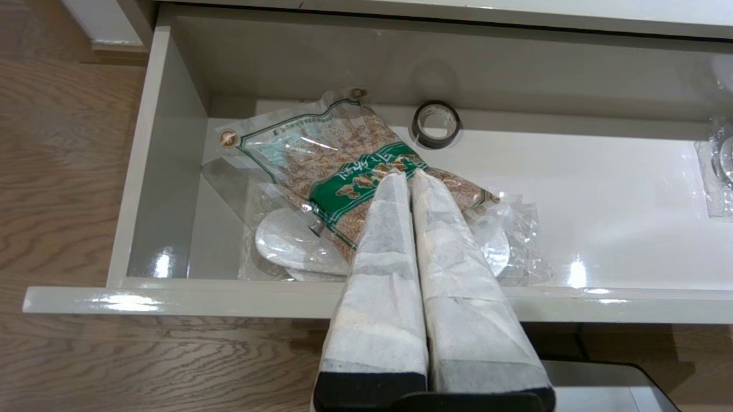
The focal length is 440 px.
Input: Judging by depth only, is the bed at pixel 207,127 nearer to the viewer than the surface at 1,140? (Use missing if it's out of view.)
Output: missing
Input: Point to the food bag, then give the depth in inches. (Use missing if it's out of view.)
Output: 344,169, 19 inches
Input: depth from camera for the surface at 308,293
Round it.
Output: 14 inches from the camera.
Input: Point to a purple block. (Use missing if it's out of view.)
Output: missing
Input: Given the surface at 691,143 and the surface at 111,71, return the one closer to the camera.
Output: The surface at 691,143, by the look of it.
